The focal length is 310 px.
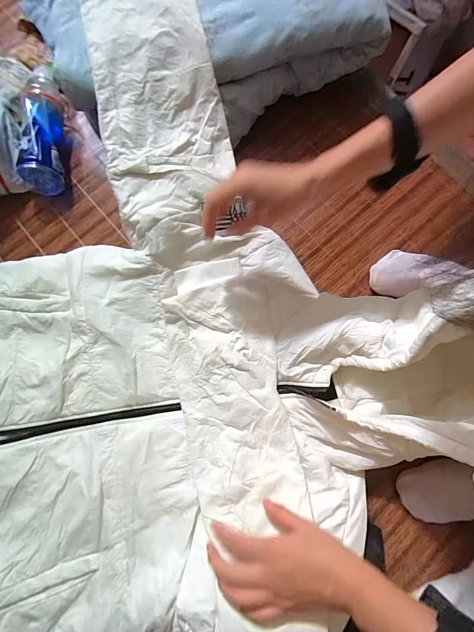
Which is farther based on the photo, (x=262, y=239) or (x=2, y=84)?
(x=2, y=84)

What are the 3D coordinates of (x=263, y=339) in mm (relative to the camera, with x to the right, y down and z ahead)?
(40, 36, 472)

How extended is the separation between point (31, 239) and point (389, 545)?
74.8 cm

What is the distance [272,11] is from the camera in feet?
1.403

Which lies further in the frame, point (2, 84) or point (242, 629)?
point (2, 84)

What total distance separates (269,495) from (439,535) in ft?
0.869

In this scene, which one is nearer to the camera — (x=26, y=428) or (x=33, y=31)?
(x=26, y=428)

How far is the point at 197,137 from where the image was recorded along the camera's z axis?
46.8 cm

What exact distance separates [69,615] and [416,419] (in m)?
0.515

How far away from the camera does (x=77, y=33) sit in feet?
1.477

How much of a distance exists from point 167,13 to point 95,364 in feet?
1.681

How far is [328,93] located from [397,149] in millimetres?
290

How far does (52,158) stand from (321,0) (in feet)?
1.525

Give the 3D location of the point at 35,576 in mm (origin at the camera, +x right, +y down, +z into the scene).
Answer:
(-269, 347, 407)

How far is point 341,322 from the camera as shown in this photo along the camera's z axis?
44.3cm

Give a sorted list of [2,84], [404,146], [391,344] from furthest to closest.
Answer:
[2,84] → [391,344] → [404,146]

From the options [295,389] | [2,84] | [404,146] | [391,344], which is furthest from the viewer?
[2,84]

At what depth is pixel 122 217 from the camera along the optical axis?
464mm

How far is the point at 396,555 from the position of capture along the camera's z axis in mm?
445

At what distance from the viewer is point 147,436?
453 millimetres

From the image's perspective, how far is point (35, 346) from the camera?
1.552 ft

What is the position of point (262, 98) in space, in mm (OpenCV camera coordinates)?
(42, -361, 507)

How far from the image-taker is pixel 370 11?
0.444m
